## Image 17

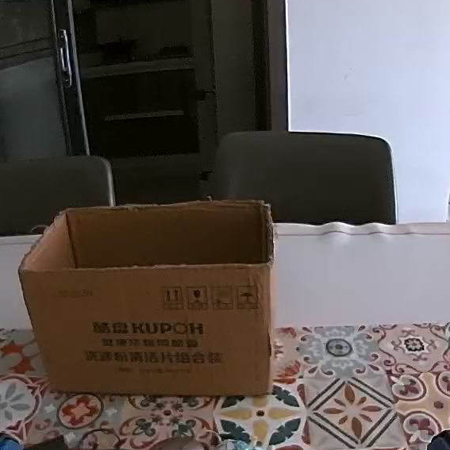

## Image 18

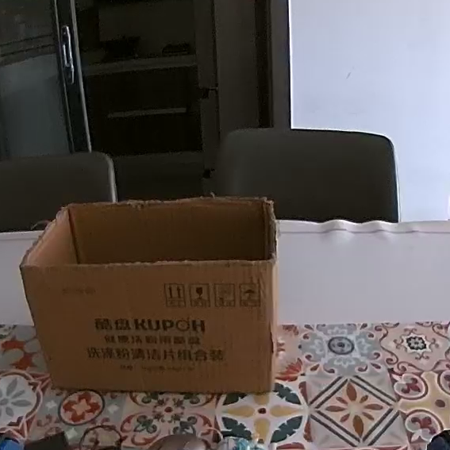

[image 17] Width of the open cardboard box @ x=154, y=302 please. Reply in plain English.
Probably around 0.222 meters.
